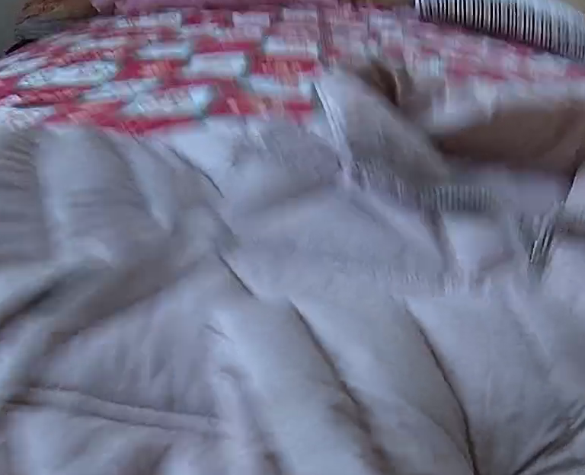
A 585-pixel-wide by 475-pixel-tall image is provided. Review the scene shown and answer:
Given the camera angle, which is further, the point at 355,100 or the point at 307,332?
the point at 355,100

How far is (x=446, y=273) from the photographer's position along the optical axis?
0.772ft

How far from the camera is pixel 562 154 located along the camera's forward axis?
31.0 cm

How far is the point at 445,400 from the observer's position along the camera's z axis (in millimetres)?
167

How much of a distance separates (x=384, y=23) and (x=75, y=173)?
3.475 feet

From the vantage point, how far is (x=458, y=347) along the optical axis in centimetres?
18.9

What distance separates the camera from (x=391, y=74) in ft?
1.07

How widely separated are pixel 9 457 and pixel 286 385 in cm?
10.5

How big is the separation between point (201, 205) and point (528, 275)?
0.603ft

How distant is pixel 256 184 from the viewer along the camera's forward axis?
10.91 inches

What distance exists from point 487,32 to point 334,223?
3.779 feet

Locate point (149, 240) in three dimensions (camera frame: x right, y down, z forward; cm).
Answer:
(-6.7, 0.0, 21.6)

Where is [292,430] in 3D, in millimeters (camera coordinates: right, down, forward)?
(0, 65, 150)

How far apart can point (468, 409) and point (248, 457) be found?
90 millimetres

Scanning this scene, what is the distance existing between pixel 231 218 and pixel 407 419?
0.14m

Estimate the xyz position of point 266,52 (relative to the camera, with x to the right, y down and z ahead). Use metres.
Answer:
(-0.037, -0.297, 0.704)

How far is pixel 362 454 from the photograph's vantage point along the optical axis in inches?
5.62

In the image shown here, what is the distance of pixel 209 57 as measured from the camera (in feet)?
2.18

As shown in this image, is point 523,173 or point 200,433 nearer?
point 200,433

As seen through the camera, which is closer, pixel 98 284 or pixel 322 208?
pixel 98 284

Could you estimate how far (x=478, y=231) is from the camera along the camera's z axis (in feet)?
0.88

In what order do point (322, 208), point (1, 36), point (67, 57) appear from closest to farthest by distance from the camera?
point (322, 208)
point (67, 57)
point (1, 36)

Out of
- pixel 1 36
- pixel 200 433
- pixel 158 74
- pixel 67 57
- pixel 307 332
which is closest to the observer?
pixel 200 433
